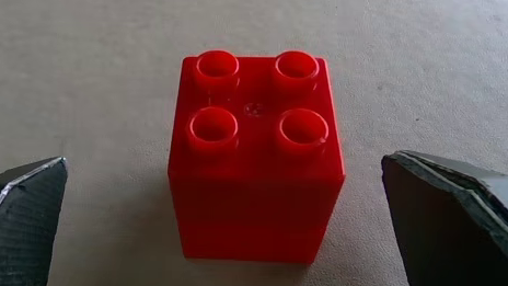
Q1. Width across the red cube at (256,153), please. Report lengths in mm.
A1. 31

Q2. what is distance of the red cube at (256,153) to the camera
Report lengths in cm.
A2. 8

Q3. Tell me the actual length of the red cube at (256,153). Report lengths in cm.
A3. 5

